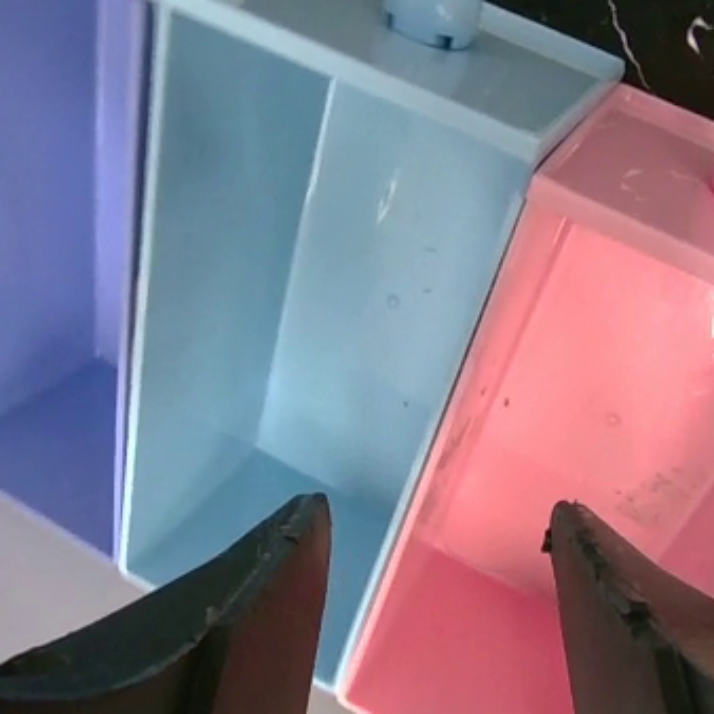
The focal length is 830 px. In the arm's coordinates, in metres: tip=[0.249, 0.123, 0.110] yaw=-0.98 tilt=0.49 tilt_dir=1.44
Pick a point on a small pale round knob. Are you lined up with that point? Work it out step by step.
Small pale round knob: pixel (431, 5)
Where the gripper would land: (572, 315)
Error right in the image ≈ -0.025 m
Error up in the image ≈ 0.078 m
Image right, in the arm's axes = (cos(yaw), sin(yaw)) = (cos(-0.98), sin(-0.98)) = (0.557, -0.830)
Image up, in the arm's axes = (-sin(yaw), cos(yaw)) = (0.830, 0.557)
Move = error right · image right + error up · image up = -0.025 · (0.557, -0.830) + 0.078 · (0.830, 0.557) = (0.051, 0.064) m
New position = tip + move = (0.249, 0.123) + (0.051, 0.064) = (0.300, 0.187) m
Distance to move = √(0.051² + 0.064²) = 0.082 m
Lined up (within 0.02 m)? 0.082 ≥ 0.02, so no
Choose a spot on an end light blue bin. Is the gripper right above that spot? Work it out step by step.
End light blue bin: pixel (343, 163)
Where the gripper would land: (572, 315)
Error right in the image ≈ -0.066 m
Error up in the image ≈ 0.034 m
Image right, in the arm's axes = (cos(yaw), sin(yaw)) = (cos(-0.98), sin(-0.98)) = (0.557, -0.830)
Image up, in the arm's axes = (-sin(yaw), cos(yaw)) = (0.830, 0.557)
Move = error right · image right + error up · image up = -0.066 · (0.557, -0.830) + 0.034 · (0.830, 0.557) = (-0.009, 0.074) m
New position = tip + move = (0.249, 0.123) + (-0.009, 0.074) = (0.240, 0.197) m
Distance to move = √((-0.009)² + 0.074²) = 0.075 m
Lined up (within 0.02 m)? 0.075 ≥ 0.02, so no
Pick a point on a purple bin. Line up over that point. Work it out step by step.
Purple bin: pixel (5, 20)
Where the gripper would land: (572, 315)
Error right in the image ≈ -0.138 m
Error up in the image ≈ 0.070 m
Image right, in the arm's axes = (cos(yaw), sin(yaw)) = (cos(-0.98), sin(-0.98)) = (0.557, -0.830)
Image up, in the arm's axes = (-sin(yaw), cos(yaw)) = (0.830, 0.557)
Move = error right · image right + error up · image up = -0.138 · (0.557, -0.830) + 0.070 · (0.830, 0.557) = (-0.019, 0.154) m
New position = tip + move = (0.249, 0.123) + (-0.019, 0.154) = (0.230, 0.277) m
Distance to move = √((-0.019)² + 0.154²) = 0.155 m
Lined up to begin with (within 0.02 m)? 0.155 ≥ 0.02, so no
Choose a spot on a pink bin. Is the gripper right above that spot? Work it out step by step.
Pink bin: pixel (698, 370)
Where the gripper would land: (572, 315)
Error right in the image ≈ 0.035 m
Error up in the image ≈ -0.010 m
Image right, in the arm's axes = (cos(yaw), sin(yaw)) = (cos(-0.98), sin(-0.98)) = (0.557, -0.830)
Image up, in the arm's axes = (-sin(yaw), cos(yaw)) = (0.830, 0.557)
Move = error right · image right + error up · image up = 0.035 · (0.557, -0.830) + (-0.010) · (0.830, 0.557) = (0.011, -0.035) m
New position = tip + move = (0.249, 0.123) + (0.011, -0.035) = (0.260, 0.088) m
Distance to move = √(0.011² + (-0.035)²) = 0.037 m
Lined up (within 0.02 m)? 0.037 ≥ 0.02, so no
